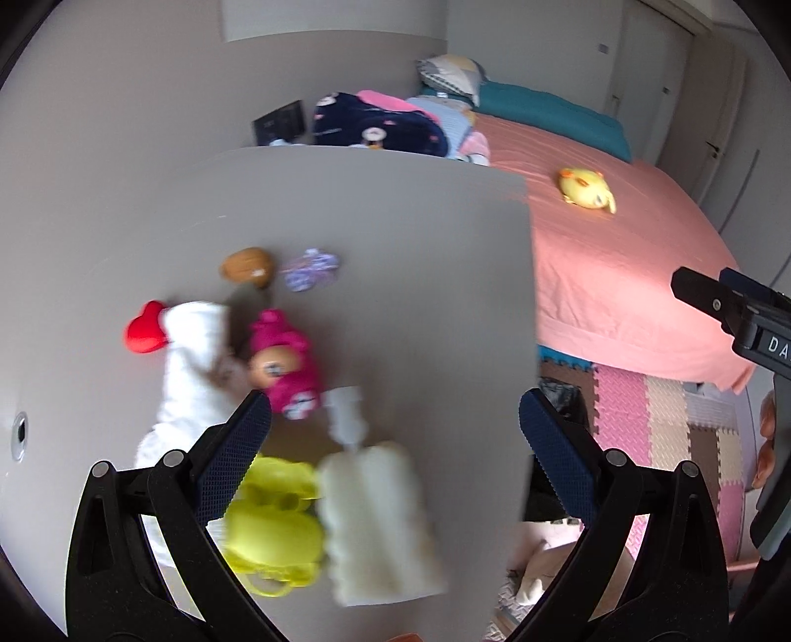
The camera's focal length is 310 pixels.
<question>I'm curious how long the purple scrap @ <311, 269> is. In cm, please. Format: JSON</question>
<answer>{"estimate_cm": 4.7}</answer>
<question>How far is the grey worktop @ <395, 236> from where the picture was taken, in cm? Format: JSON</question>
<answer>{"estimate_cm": 27.5}</answer>
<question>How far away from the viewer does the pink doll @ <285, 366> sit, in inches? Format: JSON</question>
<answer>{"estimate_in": 6.0}</answer>
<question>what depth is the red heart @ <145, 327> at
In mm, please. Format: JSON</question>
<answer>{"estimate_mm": 176}</answer>
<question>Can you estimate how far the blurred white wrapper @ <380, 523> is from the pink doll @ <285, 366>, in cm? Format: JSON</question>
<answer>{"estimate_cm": 9.2}</answer>
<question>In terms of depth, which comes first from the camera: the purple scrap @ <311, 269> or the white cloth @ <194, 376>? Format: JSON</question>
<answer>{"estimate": "white cloth"}</answer>
